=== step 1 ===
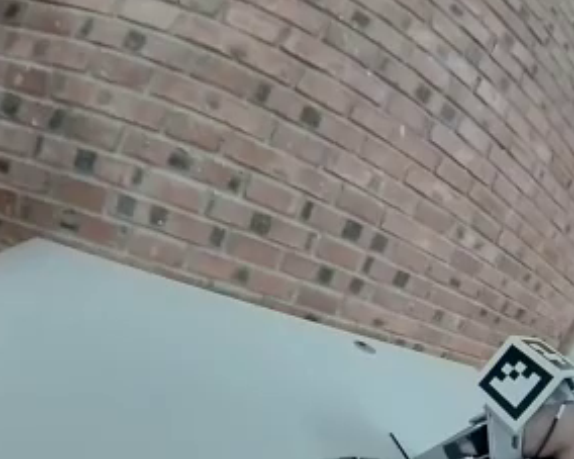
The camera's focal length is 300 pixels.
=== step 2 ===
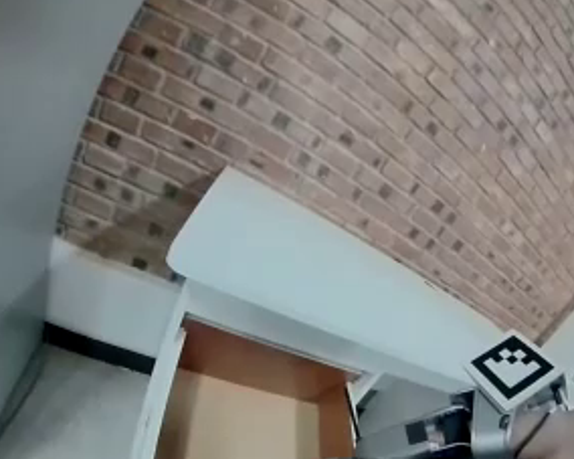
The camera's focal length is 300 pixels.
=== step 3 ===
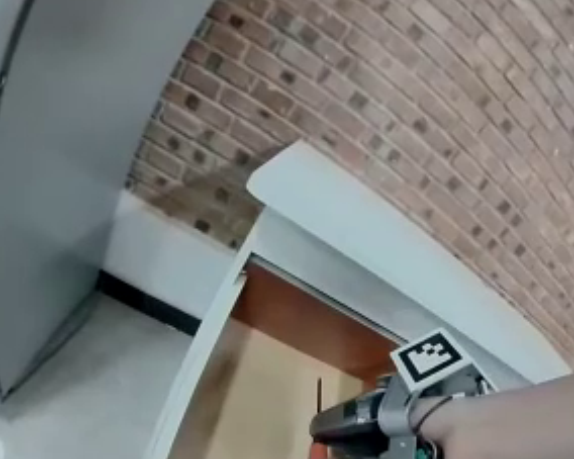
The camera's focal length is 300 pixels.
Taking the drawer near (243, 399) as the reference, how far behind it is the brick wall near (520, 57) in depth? Along the depth axis, the brick wall near (520, 57) lies beyond the drawer near (243, 399) by 0.318 m.
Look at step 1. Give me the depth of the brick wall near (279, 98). The range from the camera to the brick wall near (279, 98) is 0.621 m.
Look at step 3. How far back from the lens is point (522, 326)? Point (522, 326) has a depth from the camera of 0.713 m.
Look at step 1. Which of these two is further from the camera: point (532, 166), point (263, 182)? Of the two, point (532, 166) and point (263, 182), the farther is point (532, 166).
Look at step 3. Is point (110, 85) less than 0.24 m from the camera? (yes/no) no
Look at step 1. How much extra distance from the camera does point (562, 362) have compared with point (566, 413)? Measured from the camera, point (562, 362) sits behind point (566, 413) by 0.036 m.
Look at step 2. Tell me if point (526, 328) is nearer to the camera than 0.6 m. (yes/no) no
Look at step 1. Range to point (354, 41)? Point (354, 41) has a depth from the camera of 0.620 m.
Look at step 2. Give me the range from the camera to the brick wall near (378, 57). Judging by eye, the brick wall near (378, 57) is 0.796 m from the camera.
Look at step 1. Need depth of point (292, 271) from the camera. The distance from the camera to point (292, 271) is 0.685 m.
